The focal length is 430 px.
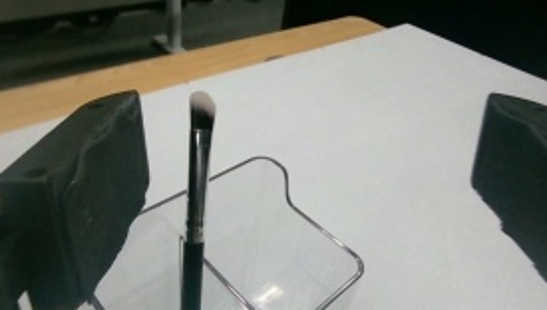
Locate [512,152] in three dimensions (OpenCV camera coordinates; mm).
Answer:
(50, -1, 89)

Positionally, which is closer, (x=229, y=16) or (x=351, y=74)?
(x=351, y=74)

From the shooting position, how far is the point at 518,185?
88 mm

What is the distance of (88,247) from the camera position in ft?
0.254

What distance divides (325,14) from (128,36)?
3.641ft

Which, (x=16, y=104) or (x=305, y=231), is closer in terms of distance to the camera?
(x=305, y=231)

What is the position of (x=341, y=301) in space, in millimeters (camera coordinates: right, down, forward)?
(24, 51, 154)

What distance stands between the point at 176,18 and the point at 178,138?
166.1cm

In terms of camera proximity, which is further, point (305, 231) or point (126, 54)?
point (126, 54)

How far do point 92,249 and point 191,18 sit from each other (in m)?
2.485

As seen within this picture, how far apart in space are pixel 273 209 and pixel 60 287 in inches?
4.63

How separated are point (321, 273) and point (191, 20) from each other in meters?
2.370

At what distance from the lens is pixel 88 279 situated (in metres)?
0.078

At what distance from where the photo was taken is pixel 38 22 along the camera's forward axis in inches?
79.96

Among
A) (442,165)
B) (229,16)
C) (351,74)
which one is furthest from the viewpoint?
(229,16)

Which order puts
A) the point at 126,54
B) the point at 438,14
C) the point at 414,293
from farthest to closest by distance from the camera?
the point at 126,54 → the point at 438,14 → the point at 414,293

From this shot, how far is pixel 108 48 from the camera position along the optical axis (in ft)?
6.559

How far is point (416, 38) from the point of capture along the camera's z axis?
624mm

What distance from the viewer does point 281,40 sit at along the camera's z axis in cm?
59.7

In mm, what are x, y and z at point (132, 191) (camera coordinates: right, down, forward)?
(-31, 8, 95)

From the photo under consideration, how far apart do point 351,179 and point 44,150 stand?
0.283 meters

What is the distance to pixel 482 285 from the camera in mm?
270

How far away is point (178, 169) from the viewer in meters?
0.324
